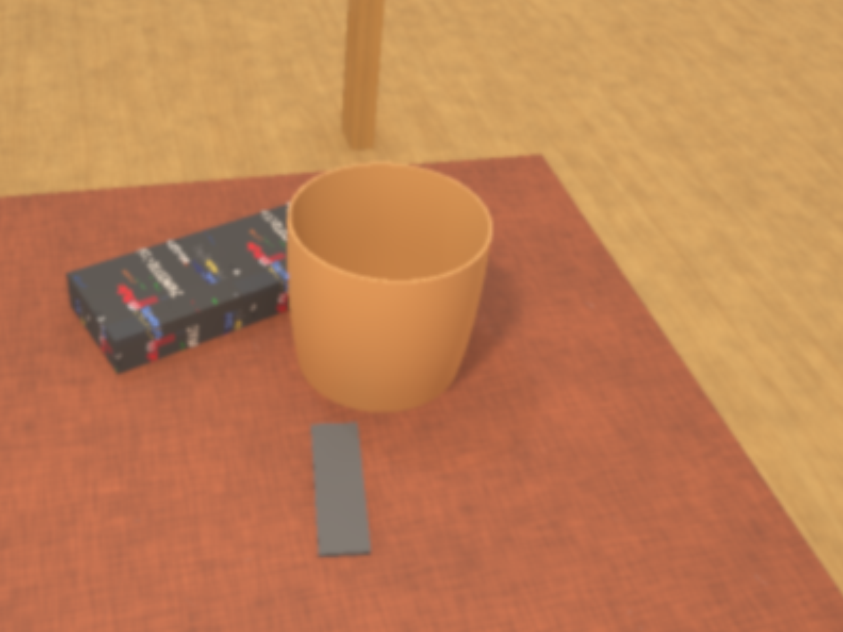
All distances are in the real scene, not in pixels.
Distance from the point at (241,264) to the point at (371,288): 0.166 m
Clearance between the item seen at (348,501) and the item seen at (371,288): 0.014 m
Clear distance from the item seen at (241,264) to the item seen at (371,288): 0.009 m
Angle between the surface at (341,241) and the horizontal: 86 degrees
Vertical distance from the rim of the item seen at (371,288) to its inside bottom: 0.113 m
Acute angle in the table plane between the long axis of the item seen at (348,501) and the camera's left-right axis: 83 degrees
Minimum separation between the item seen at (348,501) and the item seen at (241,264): 0.105 m
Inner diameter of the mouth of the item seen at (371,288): 0.127 m
